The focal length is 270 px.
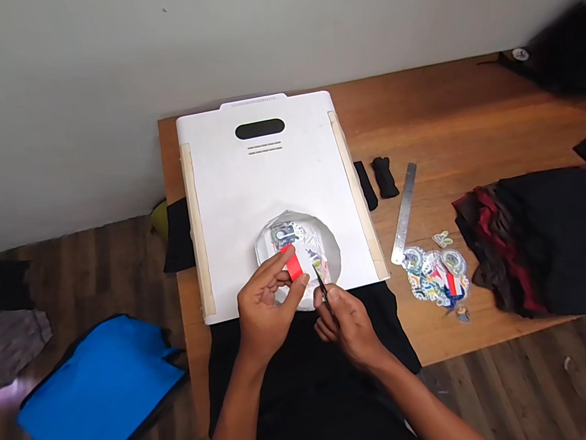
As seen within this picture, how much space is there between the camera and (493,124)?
0.89m

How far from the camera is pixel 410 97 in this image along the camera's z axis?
2.944 ft

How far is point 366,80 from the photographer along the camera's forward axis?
947 millimetres

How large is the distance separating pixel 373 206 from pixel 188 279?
0.56 metres

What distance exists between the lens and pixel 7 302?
141.8 centimetres

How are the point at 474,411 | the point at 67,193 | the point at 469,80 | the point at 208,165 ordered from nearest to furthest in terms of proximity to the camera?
the point at 208,165 < the point at 469,80 < the point at 474,411 < the point at 67,193

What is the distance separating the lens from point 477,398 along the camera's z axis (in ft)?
4.39

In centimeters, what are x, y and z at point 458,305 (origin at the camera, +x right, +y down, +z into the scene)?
(44.2, 23.0, 71.5)

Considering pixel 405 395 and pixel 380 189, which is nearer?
pixel 405 395

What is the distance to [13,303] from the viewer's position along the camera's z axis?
56.60 inches

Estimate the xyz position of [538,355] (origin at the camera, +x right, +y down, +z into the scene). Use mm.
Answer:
(1282, 707, 1392)

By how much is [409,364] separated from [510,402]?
1.20m

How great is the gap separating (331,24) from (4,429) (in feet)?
7.39

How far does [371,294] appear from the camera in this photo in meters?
0.64

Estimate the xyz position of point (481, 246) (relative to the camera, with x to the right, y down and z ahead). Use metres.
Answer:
(0.519, 0.074, 0.735)

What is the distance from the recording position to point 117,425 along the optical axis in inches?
32.28

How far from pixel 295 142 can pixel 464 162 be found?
0.56 meters

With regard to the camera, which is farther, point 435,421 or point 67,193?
point 67,193

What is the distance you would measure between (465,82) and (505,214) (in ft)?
1.73

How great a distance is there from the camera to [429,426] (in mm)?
352

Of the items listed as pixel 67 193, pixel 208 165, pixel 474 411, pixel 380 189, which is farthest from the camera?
pixel 67 193

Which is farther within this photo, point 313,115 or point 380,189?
point 380,189

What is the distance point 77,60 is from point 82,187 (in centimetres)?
70.3
